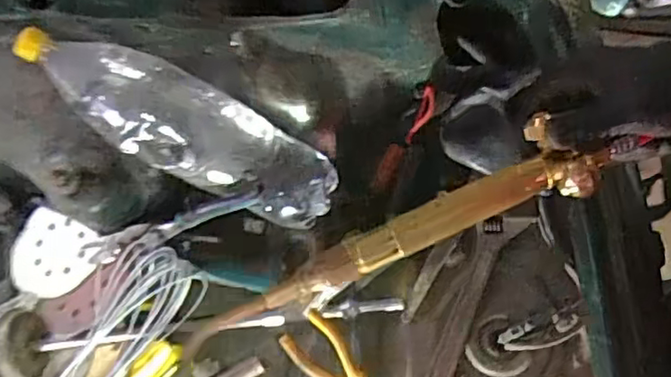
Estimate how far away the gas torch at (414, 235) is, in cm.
42.8
